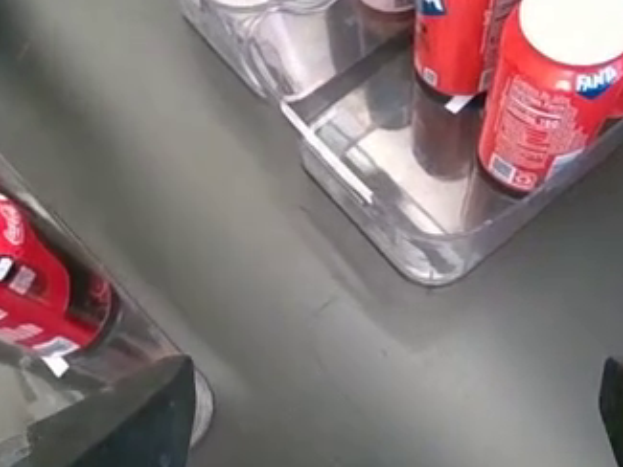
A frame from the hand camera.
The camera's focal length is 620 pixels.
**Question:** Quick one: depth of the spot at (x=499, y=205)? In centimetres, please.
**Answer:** Approximately 39.5 centimetres.

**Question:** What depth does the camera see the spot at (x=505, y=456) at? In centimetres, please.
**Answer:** Approximately 33.5 centimetres.

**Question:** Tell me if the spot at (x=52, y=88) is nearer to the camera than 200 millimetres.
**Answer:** No.

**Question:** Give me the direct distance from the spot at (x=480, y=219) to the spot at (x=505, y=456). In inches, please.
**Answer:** Approximately 5.7 inches.

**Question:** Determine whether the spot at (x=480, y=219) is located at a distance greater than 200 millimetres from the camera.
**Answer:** Yes.

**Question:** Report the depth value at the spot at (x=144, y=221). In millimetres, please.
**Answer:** Approximately 428 millimetres.

